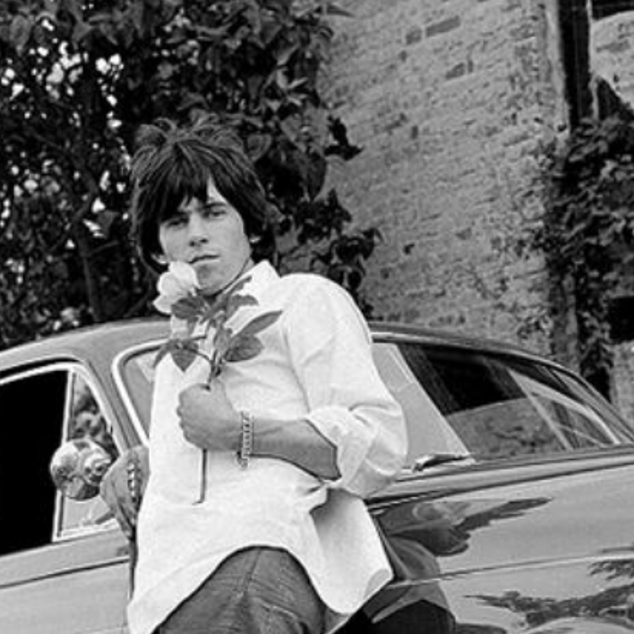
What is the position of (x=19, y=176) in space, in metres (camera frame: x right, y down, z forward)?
(-1.57, -0.74, 11.24)

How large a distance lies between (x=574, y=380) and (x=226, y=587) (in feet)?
5.84

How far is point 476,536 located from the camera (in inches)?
136

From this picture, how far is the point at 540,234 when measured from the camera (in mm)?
10992

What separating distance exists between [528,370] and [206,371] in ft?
4.53

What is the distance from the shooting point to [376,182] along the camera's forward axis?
11955 millimetres

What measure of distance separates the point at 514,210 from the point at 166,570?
7945 mm

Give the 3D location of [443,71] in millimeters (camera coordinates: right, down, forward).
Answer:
(700, -1346, 11688)

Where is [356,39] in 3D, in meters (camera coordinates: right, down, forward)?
(0.23, -1.59, 12.24)

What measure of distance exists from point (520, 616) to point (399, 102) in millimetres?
8831

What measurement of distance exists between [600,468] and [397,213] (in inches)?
330

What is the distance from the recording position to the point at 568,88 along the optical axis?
11.3 metres

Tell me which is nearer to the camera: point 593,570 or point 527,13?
point 593,570

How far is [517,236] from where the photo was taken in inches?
440

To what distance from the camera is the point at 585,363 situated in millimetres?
10800

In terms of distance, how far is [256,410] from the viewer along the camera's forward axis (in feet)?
11.8

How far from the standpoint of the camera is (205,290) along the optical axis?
147 inches

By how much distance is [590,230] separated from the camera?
1074 cm

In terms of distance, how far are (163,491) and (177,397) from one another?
17cm
